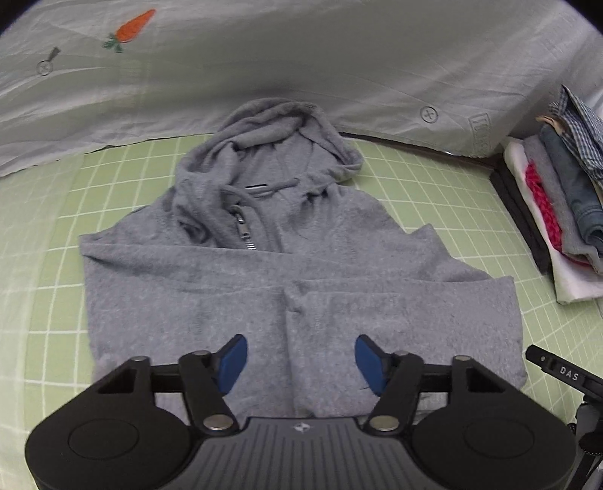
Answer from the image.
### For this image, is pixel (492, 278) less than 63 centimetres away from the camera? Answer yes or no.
yes

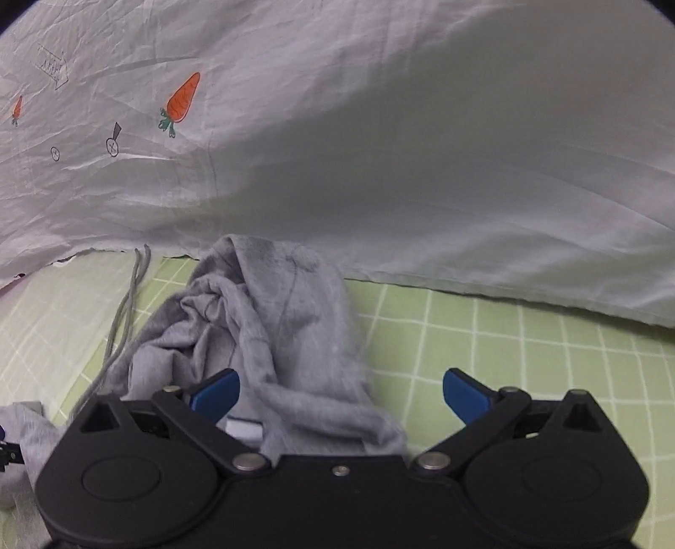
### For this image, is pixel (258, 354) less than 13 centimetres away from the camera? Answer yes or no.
no

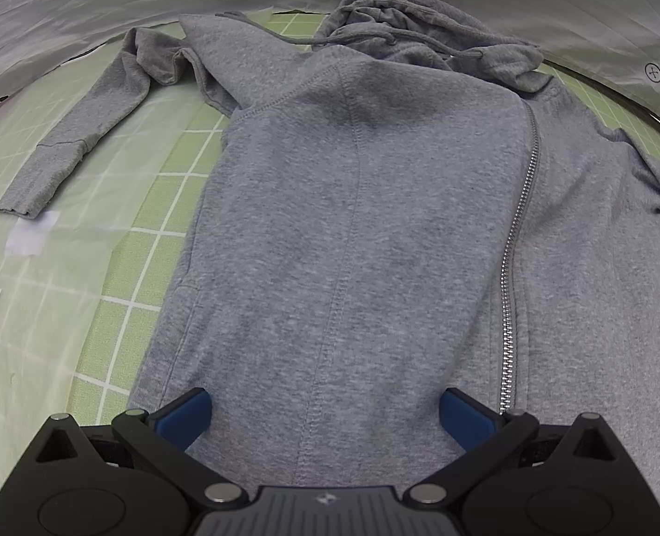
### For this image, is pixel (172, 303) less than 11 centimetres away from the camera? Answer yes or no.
no

